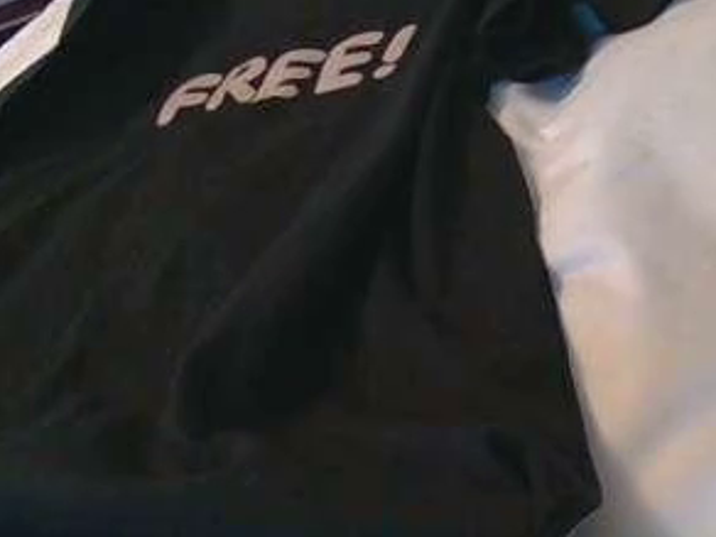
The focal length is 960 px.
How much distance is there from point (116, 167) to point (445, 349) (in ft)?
1.025

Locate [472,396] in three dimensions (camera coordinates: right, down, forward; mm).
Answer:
(35, 39, 289)

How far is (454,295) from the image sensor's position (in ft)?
1.096

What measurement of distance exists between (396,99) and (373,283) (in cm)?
11.7

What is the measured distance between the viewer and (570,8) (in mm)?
447

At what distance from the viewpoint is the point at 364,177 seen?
39.1cm

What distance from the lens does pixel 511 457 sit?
24.8cm

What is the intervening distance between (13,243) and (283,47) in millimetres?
207

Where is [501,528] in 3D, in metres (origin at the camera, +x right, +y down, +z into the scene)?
(0.035, 0.063, 0.227)

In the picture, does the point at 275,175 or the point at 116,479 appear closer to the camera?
the point at 116,479

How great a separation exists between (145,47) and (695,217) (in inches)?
18.17

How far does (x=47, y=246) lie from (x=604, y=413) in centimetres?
33.5

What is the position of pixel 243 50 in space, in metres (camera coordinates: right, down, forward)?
(-0.070, -0.139, 0.647)

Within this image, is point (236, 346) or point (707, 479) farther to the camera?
point (236, 346)

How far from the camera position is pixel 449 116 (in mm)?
428

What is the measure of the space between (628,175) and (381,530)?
6.84 inches

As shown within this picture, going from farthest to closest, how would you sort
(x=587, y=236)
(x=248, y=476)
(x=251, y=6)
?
(x=251, y=6)
(x=587, y=236)
(x=248, y=476)

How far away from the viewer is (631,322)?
0.288m

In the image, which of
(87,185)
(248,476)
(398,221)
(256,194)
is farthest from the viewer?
(87,185)

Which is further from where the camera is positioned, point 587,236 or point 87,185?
point 87,185

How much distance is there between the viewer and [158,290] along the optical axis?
1.392 ft

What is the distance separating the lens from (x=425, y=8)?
578 millimetres

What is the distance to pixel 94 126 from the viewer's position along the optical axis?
63.2 centimetres
